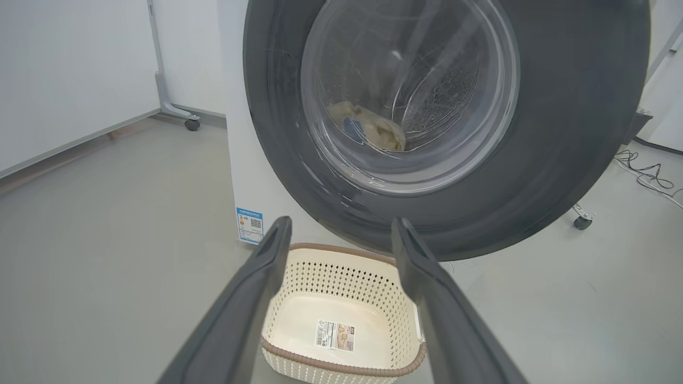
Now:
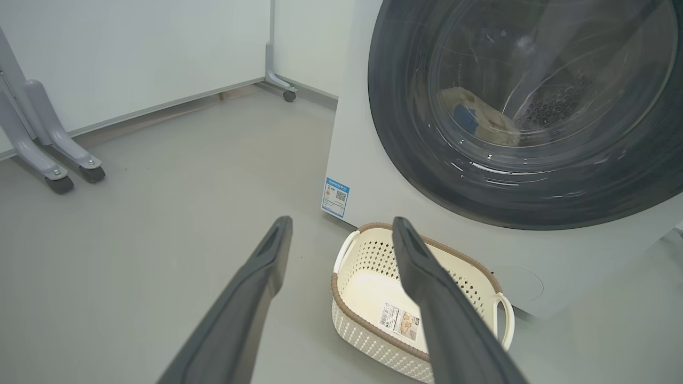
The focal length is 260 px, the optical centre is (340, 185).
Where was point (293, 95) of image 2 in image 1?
[196, 123]
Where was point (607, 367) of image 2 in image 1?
[521, 321]
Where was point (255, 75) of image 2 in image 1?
[148, 108]
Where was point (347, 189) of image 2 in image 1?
[259, 215]
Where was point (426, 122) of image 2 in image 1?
[317, 138]
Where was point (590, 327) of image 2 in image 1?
[502, 289]
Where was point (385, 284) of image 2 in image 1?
[317, 300]
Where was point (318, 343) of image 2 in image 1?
out of view
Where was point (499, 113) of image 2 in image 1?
[386, 119]
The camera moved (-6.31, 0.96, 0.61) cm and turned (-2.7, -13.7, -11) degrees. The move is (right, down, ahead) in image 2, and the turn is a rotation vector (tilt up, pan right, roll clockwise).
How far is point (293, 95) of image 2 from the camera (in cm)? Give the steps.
Match in image 1: (196, 123)
Lens distortion: small
With the camera's turn undone = (196, 123) rotated by (2.7, 13.7, 11) degrees = (281, 97)
Shift in x = 281 − 293 = -12 px
Pixels from centre = 281 − 340 = -59 px
Depth = (focal length × move right − pixels from centre × move ahead) / shift = (260 × (-6.31) − (-59) × 0.61) / (-12) = (-1640.6 − (-35.99)) / (-12) = -1604.61 / (-12) = 133.7 cm
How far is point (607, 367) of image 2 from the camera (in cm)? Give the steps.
Match in image 1: (521, 321)
Lens distortion: too large to triangulate
Depth by eye ≈ 52.6 cm
